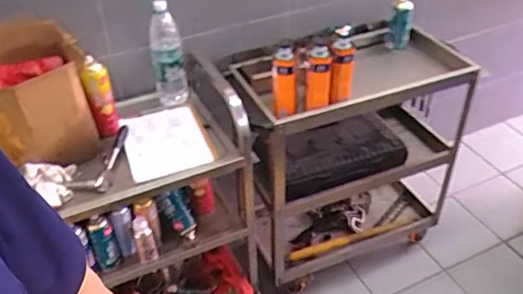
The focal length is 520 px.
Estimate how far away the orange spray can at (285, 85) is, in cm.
140.3
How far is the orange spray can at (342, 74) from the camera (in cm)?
144.6
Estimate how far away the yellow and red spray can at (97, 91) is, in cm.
141.3
